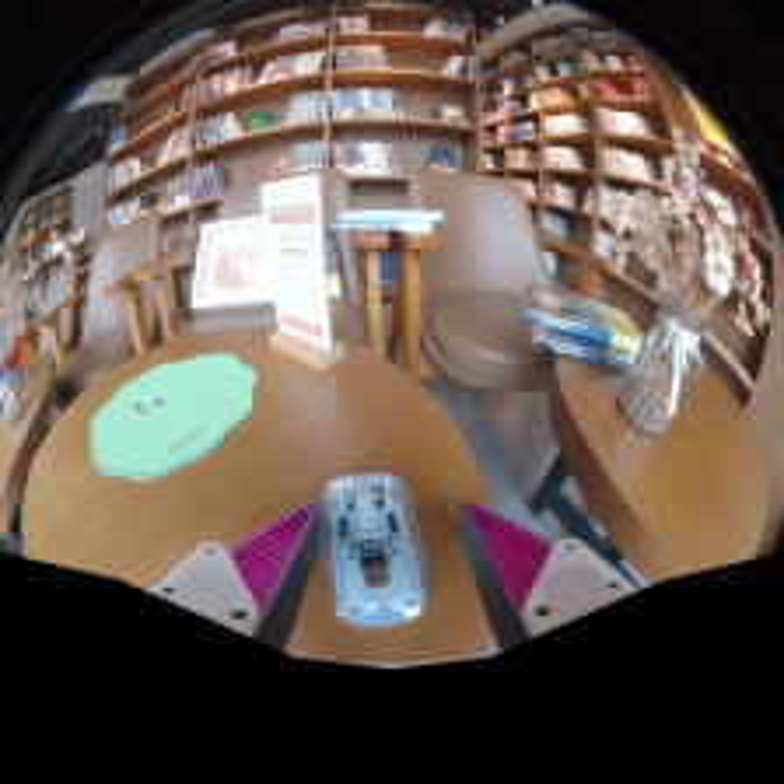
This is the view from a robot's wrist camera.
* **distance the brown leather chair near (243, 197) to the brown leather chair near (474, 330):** 33.6 inches.
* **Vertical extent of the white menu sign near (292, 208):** 8.1 inches.
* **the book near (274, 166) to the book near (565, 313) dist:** 78.3 inches.
